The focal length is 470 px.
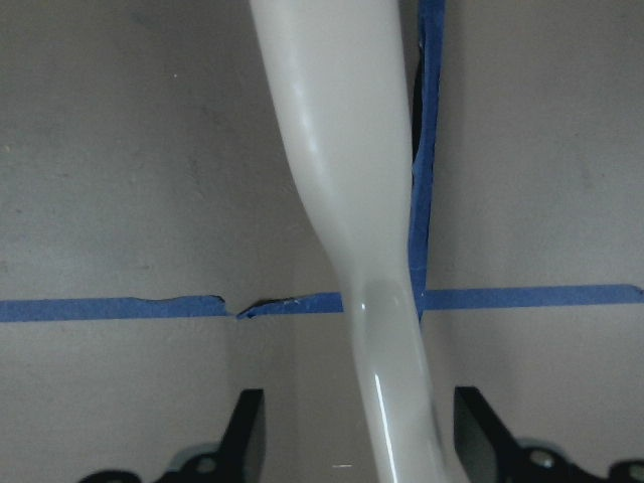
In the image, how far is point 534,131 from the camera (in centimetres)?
19.1

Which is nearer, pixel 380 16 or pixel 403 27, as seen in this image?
pixel 380 16

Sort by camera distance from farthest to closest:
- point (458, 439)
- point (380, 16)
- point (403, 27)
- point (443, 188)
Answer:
point (443, 188), point (403, 27), point (458, 439), point (380, 16)

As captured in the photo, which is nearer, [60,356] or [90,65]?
[90,65]

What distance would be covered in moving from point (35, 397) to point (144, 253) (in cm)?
8.9

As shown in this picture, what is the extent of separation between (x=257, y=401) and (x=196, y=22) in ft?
0.44

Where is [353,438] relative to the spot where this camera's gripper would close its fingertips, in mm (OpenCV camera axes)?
(2, 39, 70)

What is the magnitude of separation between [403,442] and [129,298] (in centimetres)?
12.7

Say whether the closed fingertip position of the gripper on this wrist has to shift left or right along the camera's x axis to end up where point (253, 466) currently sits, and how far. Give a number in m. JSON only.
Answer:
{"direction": "left", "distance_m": 0.033}

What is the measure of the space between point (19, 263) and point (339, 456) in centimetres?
17.1

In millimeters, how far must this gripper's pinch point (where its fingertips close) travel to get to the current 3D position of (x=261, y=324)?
67

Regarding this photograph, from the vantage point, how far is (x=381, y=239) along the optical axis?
14.1 centimetres

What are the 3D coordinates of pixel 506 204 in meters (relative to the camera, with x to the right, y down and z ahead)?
(0.077, -0.014, 0.200)

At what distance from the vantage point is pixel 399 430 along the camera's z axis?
146 mm

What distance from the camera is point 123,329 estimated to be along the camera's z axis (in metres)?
0.20

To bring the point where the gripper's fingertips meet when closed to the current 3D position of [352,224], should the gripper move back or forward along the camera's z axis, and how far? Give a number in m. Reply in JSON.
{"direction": "back", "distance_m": 0.020}

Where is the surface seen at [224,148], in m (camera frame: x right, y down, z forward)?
(-0.041, -0.036, 0.184)

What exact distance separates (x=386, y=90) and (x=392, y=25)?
0.02 metres

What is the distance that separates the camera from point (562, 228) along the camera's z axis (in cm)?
20.5

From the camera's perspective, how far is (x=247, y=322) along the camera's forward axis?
207 mm

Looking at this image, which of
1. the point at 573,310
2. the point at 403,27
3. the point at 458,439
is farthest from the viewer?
the point at 573,310

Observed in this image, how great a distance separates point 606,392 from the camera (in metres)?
0.23

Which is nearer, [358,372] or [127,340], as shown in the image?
[358,372]

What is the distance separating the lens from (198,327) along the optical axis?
0.21 m

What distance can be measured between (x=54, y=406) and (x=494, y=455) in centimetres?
19.3

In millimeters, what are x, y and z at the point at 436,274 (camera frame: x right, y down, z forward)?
(48, 16, 207)

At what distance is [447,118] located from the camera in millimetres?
187
